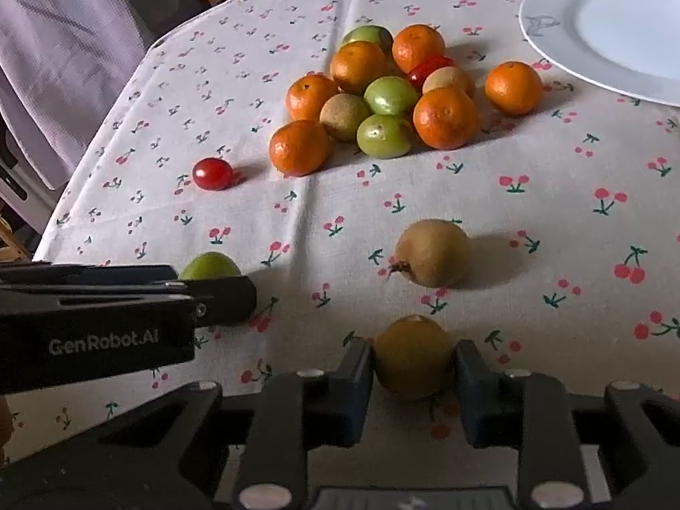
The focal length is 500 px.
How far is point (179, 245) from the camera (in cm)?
25.2
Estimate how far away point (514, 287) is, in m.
0.187
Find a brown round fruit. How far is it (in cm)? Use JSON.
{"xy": [415, 357], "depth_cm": 13.5}
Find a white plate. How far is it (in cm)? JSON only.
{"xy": [671, 34], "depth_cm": 26.8}
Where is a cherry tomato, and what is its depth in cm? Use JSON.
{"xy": [213, 174], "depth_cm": 26.7}
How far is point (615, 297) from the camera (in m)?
0.172
